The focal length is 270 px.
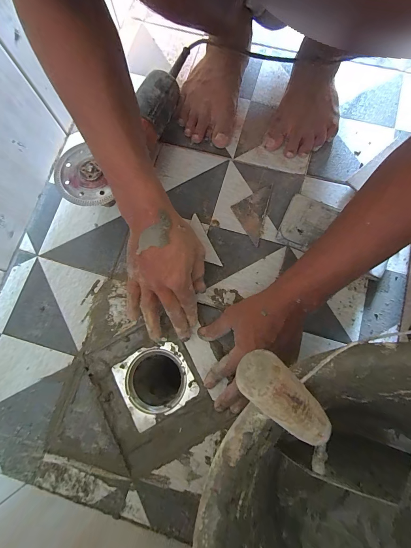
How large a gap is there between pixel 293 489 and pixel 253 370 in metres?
0.284

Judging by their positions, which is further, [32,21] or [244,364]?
[32,21]

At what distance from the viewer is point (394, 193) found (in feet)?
0.831

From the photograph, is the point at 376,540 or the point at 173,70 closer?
the point at 376,540

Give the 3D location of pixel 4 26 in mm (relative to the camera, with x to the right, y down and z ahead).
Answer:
(-238, -293, 319)

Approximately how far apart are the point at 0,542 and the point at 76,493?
91 millimetres

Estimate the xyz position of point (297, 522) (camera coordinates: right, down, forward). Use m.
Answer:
(0.108, 0.290, 0.315)

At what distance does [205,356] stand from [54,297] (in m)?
0.246

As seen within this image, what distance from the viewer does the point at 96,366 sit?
392mm

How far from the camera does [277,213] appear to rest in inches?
17.06

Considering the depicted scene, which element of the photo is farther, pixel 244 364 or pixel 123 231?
pixel 123 231

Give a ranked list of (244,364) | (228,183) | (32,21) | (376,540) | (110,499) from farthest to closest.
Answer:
(228,183), (110,499), (376,540), (32,21), (244,364)

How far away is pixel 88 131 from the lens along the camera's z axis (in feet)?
0.942

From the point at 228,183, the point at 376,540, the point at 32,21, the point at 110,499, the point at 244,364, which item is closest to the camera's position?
the point at 244,364

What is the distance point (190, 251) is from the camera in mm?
317

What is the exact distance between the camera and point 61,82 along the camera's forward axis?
269 mm

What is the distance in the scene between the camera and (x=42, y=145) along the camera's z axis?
1.369 feet

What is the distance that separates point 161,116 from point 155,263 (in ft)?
0.878

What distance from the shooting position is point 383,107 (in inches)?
18.32

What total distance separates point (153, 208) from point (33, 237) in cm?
25.3

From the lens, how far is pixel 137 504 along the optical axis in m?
0.347

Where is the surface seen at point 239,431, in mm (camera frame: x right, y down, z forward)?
(27, 125, 214)

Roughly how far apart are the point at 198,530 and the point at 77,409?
25.2 centimetres
